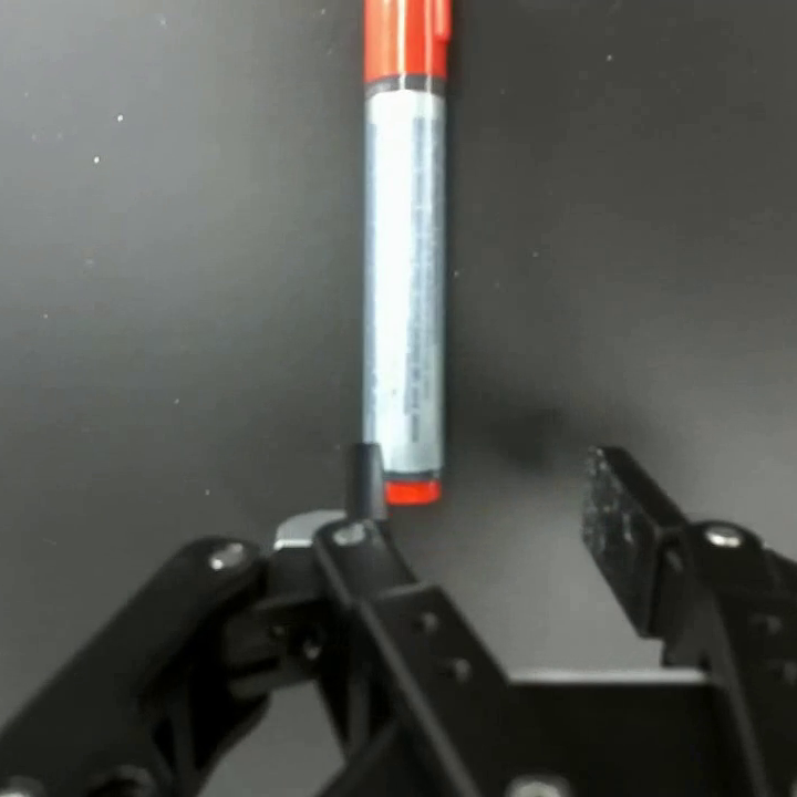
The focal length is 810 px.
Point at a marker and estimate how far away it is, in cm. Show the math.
Pixel: (391, 192)
Edge pixels: (366, 251), (443, 252)
Span in pixels = sqrt((443 - 366)**2 + (252 - 251)**2) = 77 px
Real span ~ 1.8 cm
Distance = focal length * real span / span in pixels = 810 * 1.8 / 77 = 18.9 cm
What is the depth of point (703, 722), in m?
0.090
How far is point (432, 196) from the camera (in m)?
0.183
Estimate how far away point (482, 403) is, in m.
0.197
